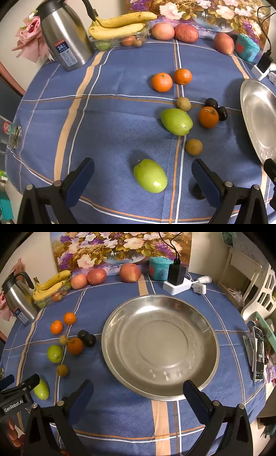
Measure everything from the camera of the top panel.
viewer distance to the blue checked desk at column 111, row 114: 21.7 cm
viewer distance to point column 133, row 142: 18.6 cm
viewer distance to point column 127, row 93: 23.4 cm
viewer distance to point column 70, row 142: 20.2 cm
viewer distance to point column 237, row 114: 17.8 cm
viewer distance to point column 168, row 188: 14.2 cm
